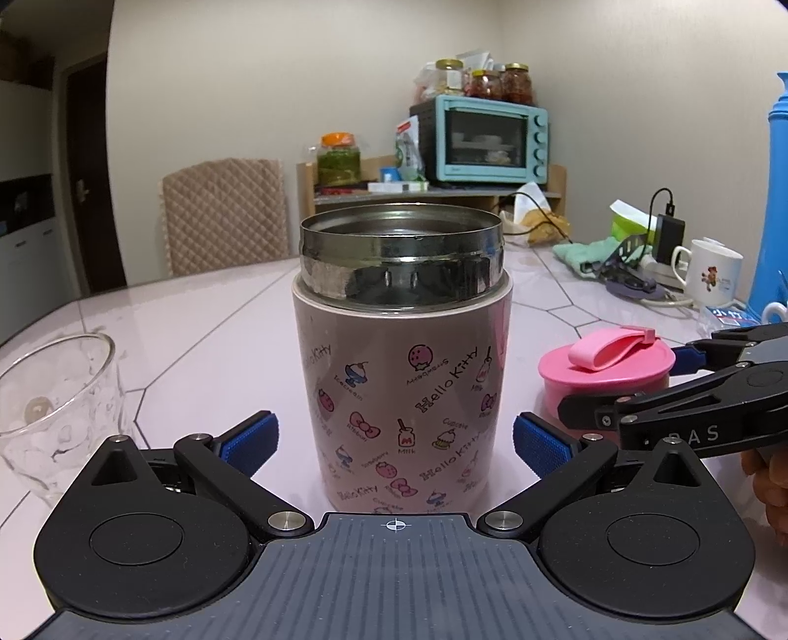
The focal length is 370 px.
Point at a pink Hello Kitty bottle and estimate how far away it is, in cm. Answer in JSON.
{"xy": [403, 292], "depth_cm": 10.4}
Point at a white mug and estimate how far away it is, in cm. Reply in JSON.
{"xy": [707, 276], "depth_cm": 32.2}
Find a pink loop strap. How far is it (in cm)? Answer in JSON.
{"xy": [606, 347], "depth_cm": 18.3}
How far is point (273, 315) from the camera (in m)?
0.366
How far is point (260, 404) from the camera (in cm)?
23.4
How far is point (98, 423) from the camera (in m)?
0.106
